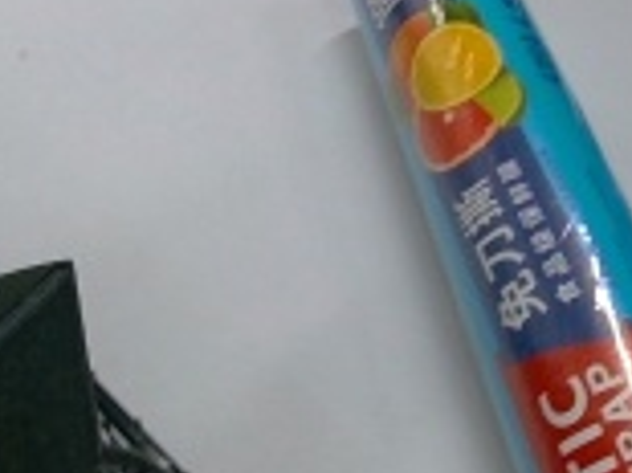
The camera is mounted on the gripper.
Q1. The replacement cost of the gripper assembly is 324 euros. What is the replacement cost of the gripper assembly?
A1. 324 euros

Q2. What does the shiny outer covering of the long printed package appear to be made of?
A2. The outer covering appears to be made of glossy plastic film.

Q3. What is the distance between the camera and the roll at x=597, y=356?
A3. Looks like 221 millimeters.

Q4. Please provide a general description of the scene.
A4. A long, narrow package printed with pictures of citrus fruit and with writing lies at an angle on a plain, pale surface. A dark, angular object enters the view from the lower left corner. The rest of the surface is largely empty.

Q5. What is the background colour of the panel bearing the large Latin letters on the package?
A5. The panel behind the large Latin letters is red.

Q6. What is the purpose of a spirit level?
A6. A spirit level is used to check whether a surface is horizontal or vertical.

